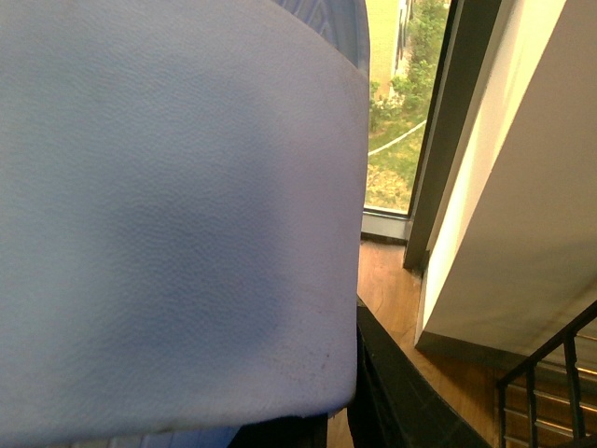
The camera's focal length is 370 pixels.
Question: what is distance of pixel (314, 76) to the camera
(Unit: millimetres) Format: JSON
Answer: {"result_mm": 72}

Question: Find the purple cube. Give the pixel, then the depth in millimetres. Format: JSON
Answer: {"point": null, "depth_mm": null}

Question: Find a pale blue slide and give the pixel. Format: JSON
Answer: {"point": [178, 214]}

